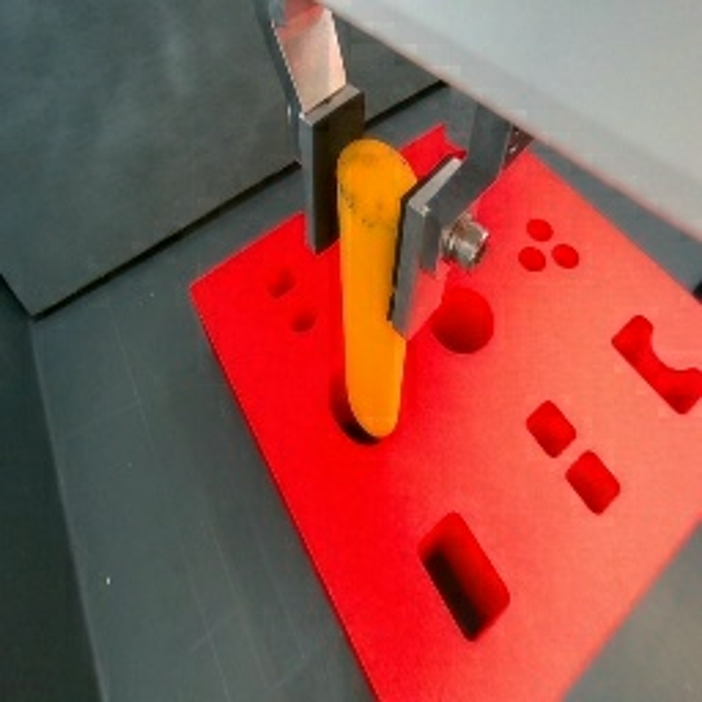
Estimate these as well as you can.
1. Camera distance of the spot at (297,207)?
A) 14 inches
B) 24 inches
A
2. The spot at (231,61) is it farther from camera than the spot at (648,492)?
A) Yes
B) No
A
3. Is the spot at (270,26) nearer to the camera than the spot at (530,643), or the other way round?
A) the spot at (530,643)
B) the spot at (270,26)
B
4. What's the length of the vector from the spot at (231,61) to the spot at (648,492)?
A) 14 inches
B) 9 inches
A
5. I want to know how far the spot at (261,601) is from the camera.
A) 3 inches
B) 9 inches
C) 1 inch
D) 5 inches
B
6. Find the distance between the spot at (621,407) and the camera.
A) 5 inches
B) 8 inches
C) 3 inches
B
